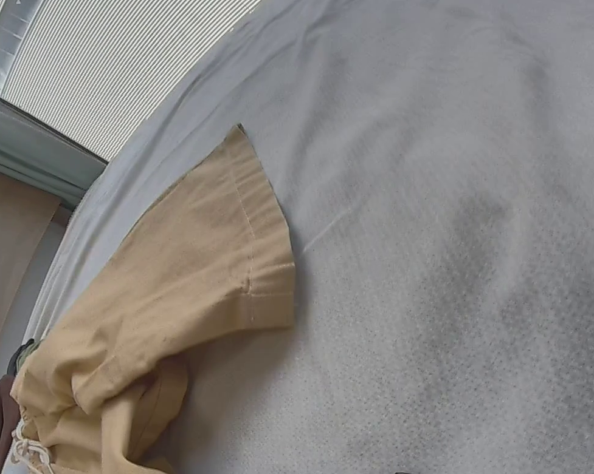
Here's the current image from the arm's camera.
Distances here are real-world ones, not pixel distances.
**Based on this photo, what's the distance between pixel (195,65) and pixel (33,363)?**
About 0.931m.

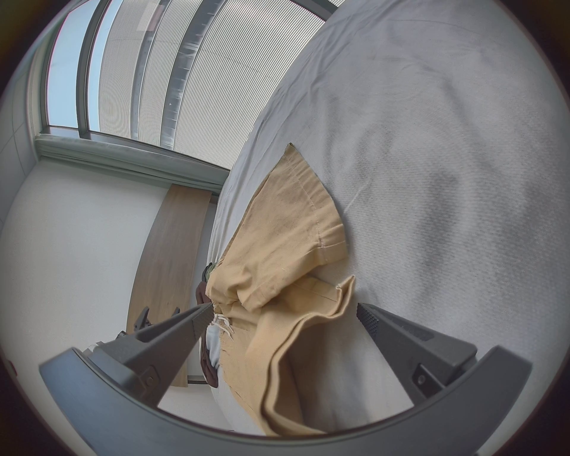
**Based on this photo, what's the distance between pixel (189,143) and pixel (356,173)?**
About 1.348m.

